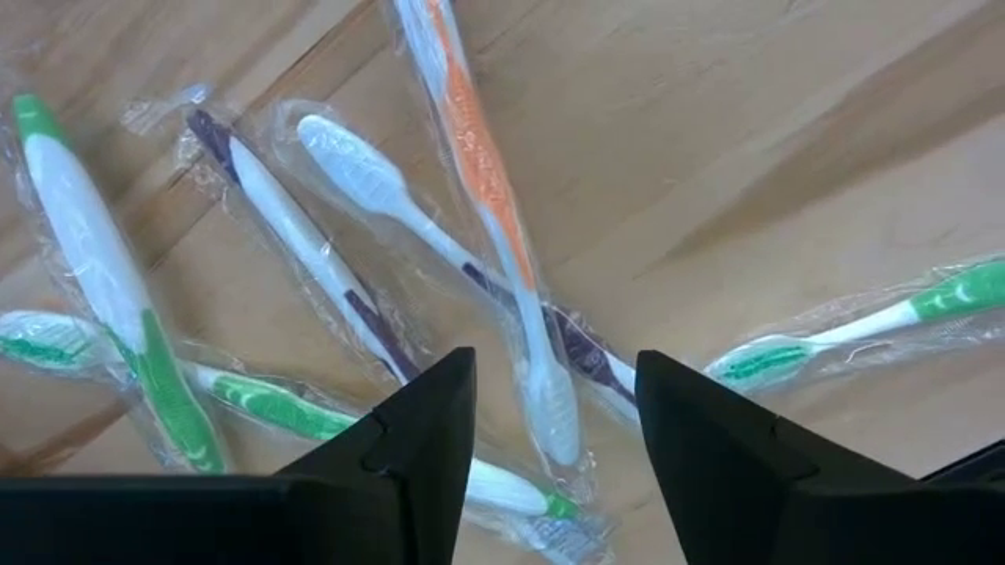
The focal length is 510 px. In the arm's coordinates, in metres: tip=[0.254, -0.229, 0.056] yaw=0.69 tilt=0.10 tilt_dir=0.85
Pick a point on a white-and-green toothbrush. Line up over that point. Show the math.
White-and-green toothbrush: at (88, 237)
Spot straight below the gripper: (530, 313)
Error right in the picture ≈ -0.115 m
Error up in the picture ≈ 0.024 m
Picture right, in the arm's axes = (cos(yaw), sin(yaw)) = (cos(0.69), sin(0.69)) = (0.771, 0.637)
Picture up, in the arm's axes = (-sin(yaw), cos(yaw)) = (-0.637, 0.771)
Move = error right × picture right + error up × picture up = -0.115 × (0.771, 0.637) + 0.024 × (-0.637, 0.771) = (-0.104, -0.055) m
New position = tip + move = (0.254, -0.229) + (-0.104, -0.055) = (0.150, -0.284) m
Length of the move = √((-0.104)² + (-0.055)²) = 0.118 m
Already lined up (within 0.02 m)? 0.118 ≥ 0.02, so no
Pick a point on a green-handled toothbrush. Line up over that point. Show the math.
Green-handled toothbrush: at (765, 361)
Spot straight below the gripper: (530, 313)
Error right in the picture ≈ 0.073 m
Error up in the picture ≈ -0.020 m
Picture right, in the arm's axes = (cos(yaw), sin(yaw)) = (cos(0.69), sin(0.69)) = (0.771, 0.637)
Picture up, in the arm's axes = (-sin(yaw), cos(yaw)) = (-0.637, 0.771)
Move = error right × picture right + error up × picture up = 0.073 × (0.771, 0.637) + (-0.020) × (-0.637, 0.771) = (0.069, 0.031) m
New position = tip + move = (0.254, -0.229) + (0.069, 0.031) = (0.323, -0.198) m
Length of the move = √(0.069² + 0.031²) = 0.076 m
Already lined up (within 0.02 m)? 0.076 ≥ 0.02, so no
